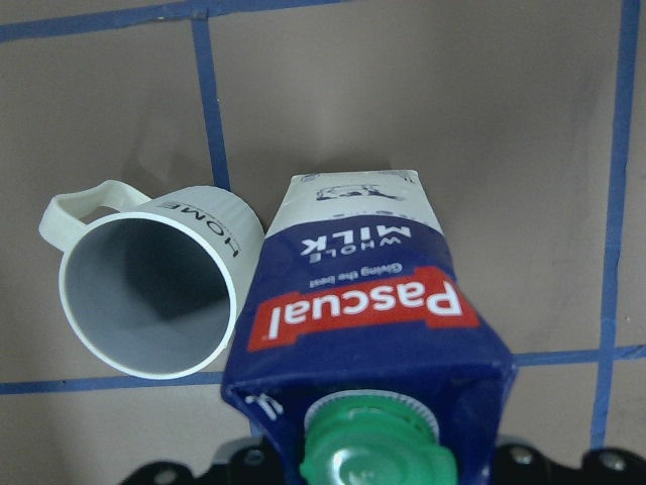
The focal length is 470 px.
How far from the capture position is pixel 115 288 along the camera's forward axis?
0.822ft

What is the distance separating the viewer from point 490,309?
1.018 feet

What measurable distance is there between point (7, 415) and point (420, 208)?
355 mm

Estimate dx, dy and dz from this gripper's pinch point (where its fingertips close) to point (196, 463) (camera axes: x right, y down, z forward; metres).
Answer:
(-0.110, 0.110, 0.197)

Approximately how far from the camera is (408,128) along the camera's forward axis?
11.05 inches

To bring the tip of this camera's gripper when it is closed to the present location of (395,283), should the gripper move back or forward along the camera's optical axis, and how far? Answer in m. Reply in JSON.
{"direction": "back", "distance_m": 0.029}

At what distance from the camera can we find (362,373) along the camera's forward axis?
10.5cm

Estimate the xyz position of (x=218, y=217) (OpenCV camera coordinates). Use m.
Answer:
(-0.055, -0.013, 0.242)

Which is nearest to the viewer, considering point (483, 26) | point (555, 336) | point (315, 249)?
point (315, 249)

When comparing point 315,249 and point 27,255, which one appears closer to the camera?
point 315,249

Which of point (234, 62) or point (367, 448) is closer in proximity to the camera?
point (367, 448)

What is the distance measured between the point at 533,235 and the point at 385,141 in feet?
0.36

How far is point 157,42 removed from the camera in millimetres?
274

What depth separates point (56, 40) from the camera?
10.91 inches

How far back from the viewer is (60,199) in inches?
8.92

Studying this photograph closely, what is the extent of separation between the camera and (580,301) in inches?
12.04

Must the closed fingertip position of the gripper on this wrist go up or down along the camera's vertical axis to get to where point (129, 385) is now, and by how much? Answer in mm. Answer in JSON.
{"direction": "down", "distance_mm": 46}

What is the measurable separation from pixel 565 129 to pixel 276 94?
0.17m

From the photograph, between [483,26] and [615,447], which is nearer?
[483,26]

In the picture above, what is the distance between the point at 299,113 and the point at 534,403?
0.25 metres

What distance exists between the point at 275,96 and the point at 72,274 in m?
0.15

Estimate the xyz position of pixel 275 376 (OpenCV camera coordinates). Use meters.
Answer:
(-0.012, 0.031, 0.108)

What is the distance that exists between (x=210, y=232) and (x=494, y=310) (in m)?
0.20

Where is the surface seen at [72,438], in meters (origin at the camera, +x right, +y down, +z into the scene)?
(-0.193, 0.149, 0.357)

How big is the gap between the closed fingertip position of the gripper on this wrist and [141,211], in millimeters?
125

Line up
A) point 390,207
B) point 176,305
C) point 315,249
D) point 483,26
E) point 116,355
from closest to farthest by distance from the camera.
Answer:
point 315,249 < point 390,207 < point 116,355 < point 483,26 < point 176,305

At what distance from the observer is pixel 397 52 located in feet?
0.88
